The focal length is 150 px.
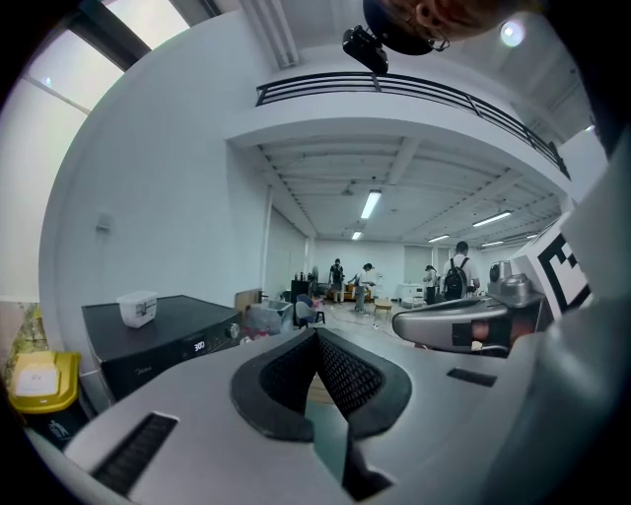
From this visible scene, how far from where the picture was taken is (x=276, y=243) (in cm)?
313.5

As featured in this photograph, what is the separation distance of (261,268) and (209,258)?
1.031 meters

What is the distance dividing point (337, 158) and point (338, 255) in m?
3.267

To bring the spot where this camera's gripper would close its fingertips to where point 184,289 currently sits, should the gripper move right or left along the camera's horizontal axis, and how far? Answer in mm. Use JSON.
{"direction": "left", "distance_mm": 1068}

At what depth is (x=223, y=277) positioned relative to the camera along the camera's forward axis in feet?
4.733

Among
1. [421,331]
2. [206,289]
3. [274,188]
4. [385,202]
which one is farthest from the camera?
[385,202]

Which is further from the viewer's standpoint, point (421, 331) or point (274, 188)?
point (274, 188)

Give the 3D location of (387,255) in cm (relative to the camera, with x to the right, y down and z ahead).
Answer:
(240.3, 0.2, 460.8)

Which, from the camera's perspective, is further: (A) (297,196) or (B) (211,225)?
(A) (297,196)

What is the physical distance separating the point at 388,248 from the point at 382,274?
90.8cm

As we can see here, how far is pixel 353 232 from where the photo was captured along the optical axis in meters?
4.640

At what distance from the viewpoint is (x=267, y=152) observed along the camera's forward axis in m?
1.820

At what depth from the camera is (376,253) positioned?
4.655 metres

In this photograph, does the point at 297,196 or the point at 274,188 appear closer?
the point at 274,188

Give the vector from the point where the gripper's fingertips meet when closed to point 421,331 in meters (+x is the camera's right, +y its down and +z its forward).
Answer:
(0.075, 0.006, -0.016)

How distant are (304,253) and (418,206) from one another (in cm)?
356.1

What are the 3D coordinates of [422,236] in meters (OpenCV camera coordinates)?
(3.608, -0.662, 4.347)

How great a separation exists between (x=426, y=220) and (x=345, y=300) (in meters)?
3.544

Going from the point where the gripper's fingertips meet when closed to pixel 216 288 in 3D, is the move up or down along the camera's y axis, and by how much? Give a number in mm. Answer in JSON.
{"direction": "down", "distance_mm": 279}

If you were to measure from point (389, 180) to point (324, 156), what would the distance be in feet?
3.654

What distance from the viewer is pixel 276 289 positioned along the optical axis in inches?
125.90

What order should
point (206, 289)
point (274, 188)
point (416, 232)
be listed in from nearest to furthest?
point (206, 289) → point (274, 188) → point (416, 232)

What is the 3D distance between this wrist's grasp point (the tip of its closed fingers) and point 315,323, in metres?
2.516

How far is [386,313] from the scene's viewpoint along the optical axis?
4.054m

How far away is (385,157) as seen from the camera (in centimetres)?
170.5

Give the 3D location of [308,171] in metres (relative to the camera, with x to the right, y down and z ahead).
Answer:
(-0.110, -1.393, 2.248)

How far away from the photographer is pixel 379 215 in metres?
3.644
